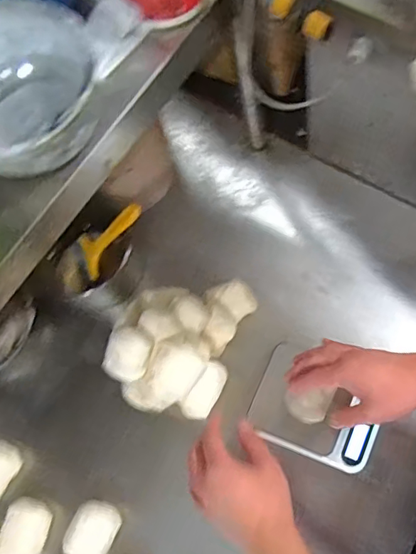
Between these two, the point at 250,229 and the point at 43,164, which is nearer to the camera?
the point at 43,164

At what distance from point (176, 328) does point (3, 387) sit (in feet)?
0.95

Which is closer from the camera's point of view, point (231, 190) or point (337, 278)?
point (231, 190)

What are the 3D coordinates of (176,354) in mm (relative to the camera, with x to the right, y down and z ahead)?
(-37, 104, 629)

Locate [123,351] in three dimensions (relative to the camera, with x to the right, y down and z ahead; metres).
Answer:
(-0.103, 0.100, 0.639)

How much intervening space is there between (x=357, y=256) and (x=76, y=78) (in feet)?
2.41

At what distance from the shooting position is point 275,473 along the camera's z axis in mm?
459

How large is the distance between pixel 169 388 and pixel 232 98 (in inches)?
21.20

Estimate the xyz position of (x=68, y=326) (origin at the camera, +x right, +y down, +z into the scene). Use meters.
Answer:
(-0.213, 0.085, 0.809)

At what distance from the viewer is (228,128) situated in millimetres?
904

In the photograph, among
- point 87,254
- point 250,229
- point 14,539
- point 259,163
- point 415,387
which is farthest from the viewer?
point 250,229

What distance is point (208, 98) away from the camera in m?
0.89

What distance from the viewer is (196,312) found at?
66.9 centimetres

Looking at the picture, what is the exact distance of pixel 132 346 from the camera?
0.64 metres

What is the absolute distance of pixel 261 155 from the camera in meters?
0.84

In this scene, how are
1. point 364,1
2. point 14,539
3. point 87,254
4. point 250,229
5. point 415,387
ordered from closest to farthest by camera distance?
point 415,387
point 364,1
point 14,539
point 87,254
point 250,229

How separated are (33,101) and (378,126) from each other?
465mm

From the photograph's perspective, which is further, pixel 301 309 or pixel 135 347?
pixel 301 309

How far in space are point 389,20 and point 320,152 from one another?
309 mm

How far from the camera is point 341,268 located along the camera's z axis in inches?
42.28

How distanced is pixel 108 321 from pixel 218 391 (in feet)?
0.77

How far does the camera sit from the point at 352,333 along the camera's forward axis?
3.456 feet

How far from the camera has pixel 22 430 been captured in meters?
0.74
